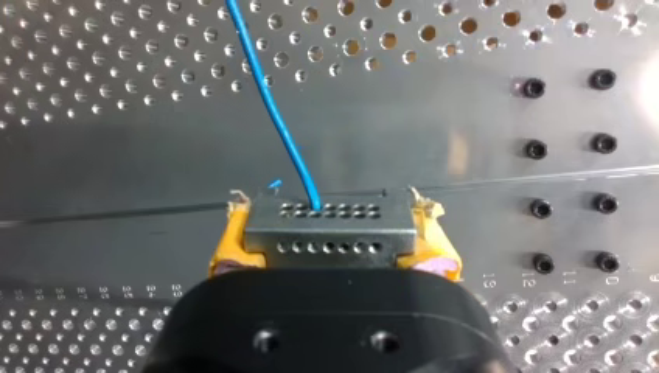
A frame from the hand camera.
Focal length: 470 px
<question>Who is nearer to the camera, pixel <386, 291> or pixel <381, 255>?</question>
<answer>pixel <386, 291></answer>
<question>How much further from the camera does pixel <185, 120> appear to be than pixel <554, 162>, in millimetres?</question>
<answer>57 mm</answer>
<question>Which has the larger depth value, pixel <457, 67> or pixel <81, 339>?</question>
<answer>pixel <81, 339></answer>
<question>Check whether the distance from the camera to pixel <369, 188> is below 160 mm.</question>
<answer>no</answer>
